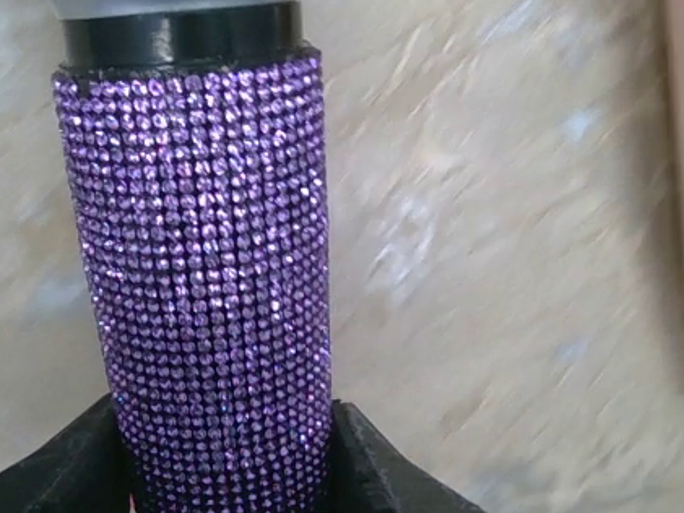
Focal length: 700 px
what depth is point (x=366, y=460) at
Roughly 10.6cm.
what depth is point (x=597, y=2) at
Roughly 14.8cm.
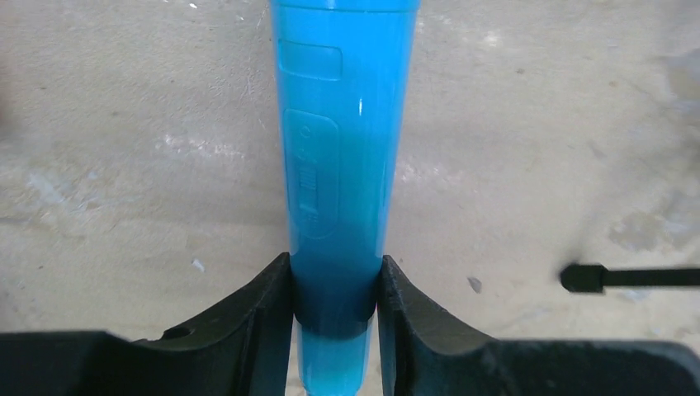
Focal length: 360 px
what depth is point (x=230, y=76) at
Roughly 13.3cm.
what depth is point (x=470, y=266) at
Roughly 19.3cm.
